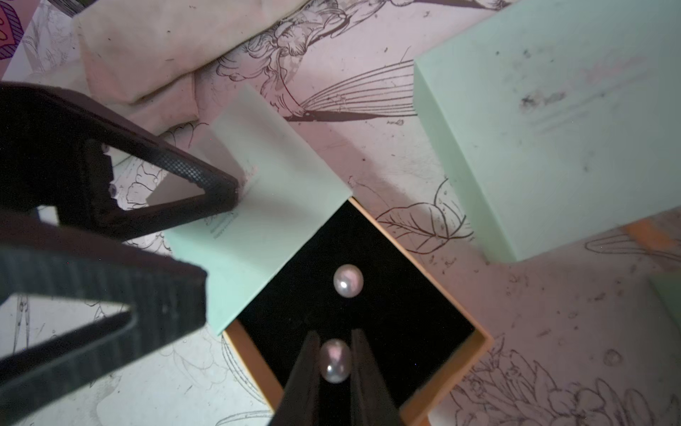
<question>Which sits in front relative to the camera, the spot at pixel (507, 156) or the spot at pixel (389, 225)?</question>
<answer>Going with the spot at pixel (507, 156).</answer>
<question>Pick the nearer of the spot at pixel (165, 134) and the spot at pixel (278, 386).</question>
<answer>Looks like the spot at pixel (278, 386).</answer>
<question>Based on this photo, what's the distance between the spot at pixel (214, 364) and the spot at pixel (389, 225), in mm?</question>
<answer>roughly 136 millimetres</answer>
